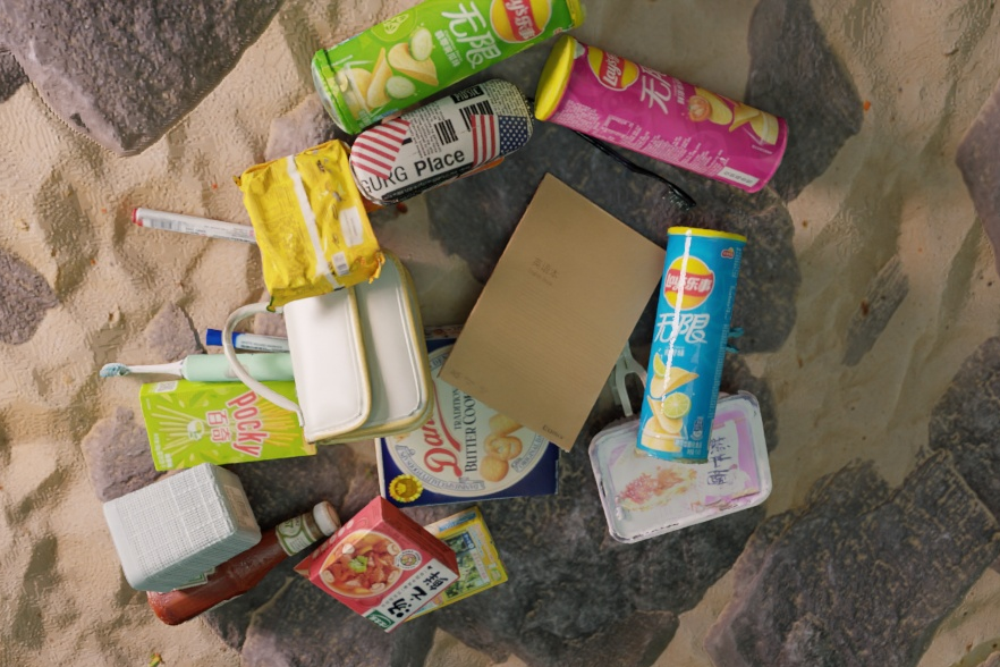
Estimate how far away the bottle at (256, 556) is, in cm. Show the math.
Edges: (154, 614), (338, 516)
True span parallel to the image plane ≈ 21.2 cm
Span in the image = sqrt((338 - 154)^2 + (614 - 516)^2) = 208 px
Focal length ≈ 1040 px
Depth = focal length * true span / span in the image = 1040 * 21.2 / 208 = 106.0 cm
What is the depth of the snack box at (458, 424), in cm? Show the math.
Edges: (376, 449), (559, 449)
True span parallel to the image plane ≈ 17.9 cm
Span in the image = 559 - 376 = 183 px
Depth = focal length * true span / span in the image = 1040 * 17.9 / 183 = 101.7 cm
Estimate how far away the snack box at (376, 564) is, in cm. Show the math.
Edges: (342, 604), (427, 530)
True span parallel to the image plane ≈ 11.3 cm
Span in the image = sqrt((427 - 342)^2 + (604 - 530)^2) = 113 px
Depth = focal length * true span / span in the image = 1040 * 11.3 / 113 = 104.0 cm
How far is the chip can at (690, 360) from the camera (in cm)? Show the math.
Edges: (707, 229), (672, 460)
True span parallel to the image plane ≈ 21.5 cm
Span in the image = sqrt((707 - 672)^2 + (460 - 229)^2) = 234 px
Depth = focal length * true span / span in the image = 1040 * 21.5 / 234 = 95.6 cm
